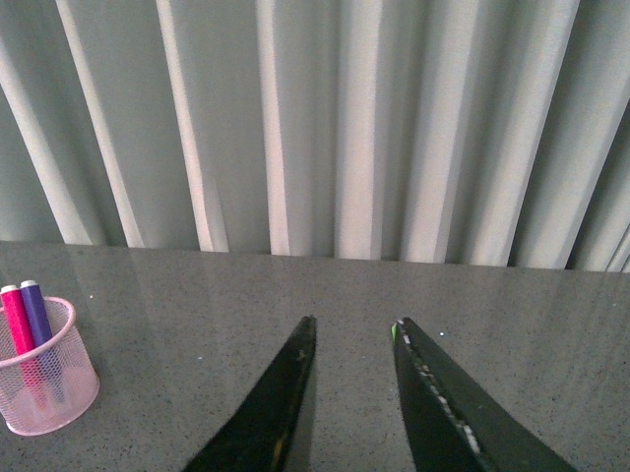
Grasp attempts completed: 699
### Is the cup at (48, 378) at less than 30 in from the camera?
yes

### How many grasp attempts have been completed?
699 grasp attempts

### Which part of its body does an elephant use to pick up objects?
Its trunk

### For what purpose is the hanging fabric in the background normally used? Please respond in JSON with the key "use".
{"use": "blocking light or providing privacy"}

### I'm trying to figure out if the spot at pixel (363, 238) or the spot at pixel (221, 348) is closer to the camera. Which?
the spot at pixel (221, 348)

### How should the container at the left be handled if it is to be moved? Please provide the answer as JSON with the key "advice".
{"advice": "Grip it gently by the side or rim and keep it upright so that its contents do not fall out."}

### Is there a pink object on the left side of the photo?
Yes, there is.

